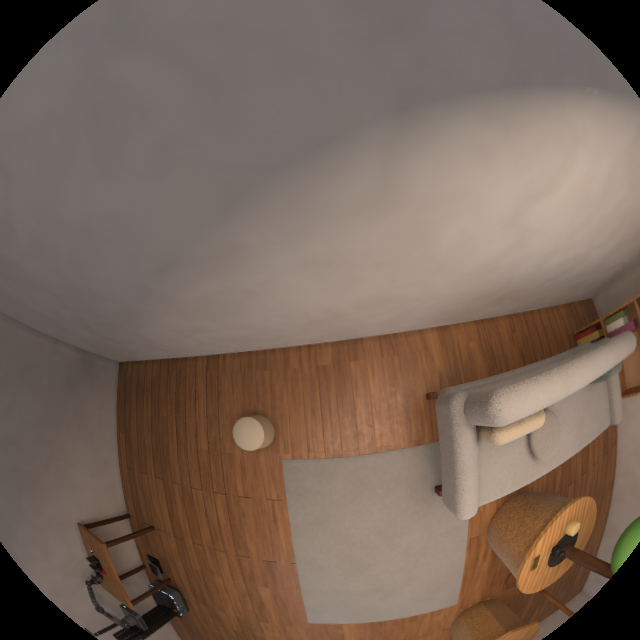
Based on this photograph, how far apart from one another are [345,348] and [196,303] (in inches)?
50.53

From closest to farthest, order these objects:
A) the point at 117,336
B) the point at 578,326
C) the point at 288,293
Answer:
the point at 288,293 → the point at 117,336 → the point at 578,326

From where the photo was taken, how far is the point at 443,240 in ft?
2.75

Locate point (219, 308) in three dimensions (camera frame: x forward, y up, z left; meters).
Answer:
(1.247, 0.065, 0.570)

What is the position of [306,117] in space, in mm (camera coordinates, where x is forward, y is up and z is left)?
(389, 456, 30)

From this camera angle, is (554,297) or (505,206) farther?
(554,297)

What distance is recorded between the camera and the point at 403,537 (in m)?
1.31

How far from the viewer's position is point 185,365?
217.1 centimetres

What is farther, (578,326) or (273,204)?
(578,326)

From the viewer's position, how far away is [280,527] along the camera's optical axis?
1.49 m

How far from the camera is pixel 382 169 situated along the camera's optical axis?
0.54 metres

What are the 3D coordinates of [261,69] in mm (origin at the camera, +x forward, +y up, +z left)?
(262, 497, 116)

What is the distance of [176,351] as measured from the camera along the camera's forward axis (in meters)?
1.99

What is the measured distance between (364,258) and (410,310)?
75.8 cm

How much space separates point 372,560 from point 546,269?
2707mm

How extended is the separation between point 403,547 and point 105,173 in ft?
9.47

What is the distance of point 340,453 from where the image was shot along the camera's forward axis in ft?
5.58

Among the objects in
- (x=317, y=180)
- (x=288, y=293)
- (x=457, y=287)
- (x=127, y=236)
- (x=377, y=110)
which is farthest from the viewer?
(x=457, y=287)

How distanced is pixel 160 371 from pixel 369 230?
8.511 feet

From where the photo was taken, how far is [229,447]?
71.68 inches

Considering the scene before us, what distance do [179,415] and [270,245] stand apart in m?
2.13

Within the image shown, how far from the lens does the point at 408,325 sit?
1.84m
